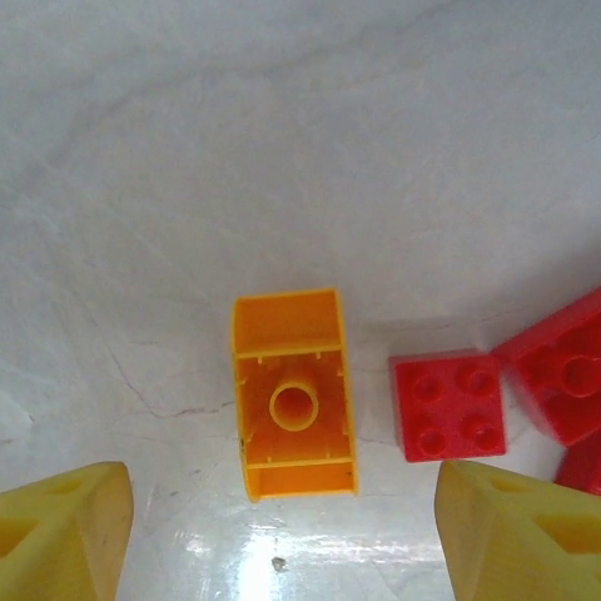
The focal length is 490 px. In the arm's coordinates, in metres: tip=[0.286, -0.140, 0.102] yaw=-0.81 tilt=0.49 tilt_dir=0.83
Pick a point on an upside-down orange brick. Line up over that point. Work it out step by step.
Upside-down orange brick: pixel (294, 395)
Going straight down, the gripper lands at: (287, 434)
Offset right in the picture ≈ 0.002 m
Offset up in the picture ≈ 0.009 m
Picture right, in the arm's axes = (cos(yaw), sin(yaw)) = (cos(-0.81), sin(-0.81)) = (0.689, -0.724)
Picture up, in the arm's axes = (-sin(yaw), cos(yaw)) = (0.724, 0.689)
Move = offset right × picture right + offset up × picture up = 0.002 × (0.689, -0.724) + 0.009 × (0.724, 0.689) = (0.008, 0.005) m
Target = tip + move = (0.286, -0.140) + (0.008, 0.005) = (0.294, -0.135) m
Distance to move = √(0.008² + 0.005²) = 0.009 m
Lined up before moving (within 0.02 m)? 0.009 < 0.02, so yes
